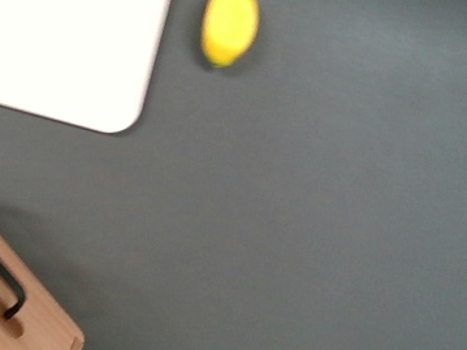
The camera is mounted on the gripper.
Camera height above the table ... 59.6cm.
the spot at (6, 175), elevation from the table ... 0.0cm.
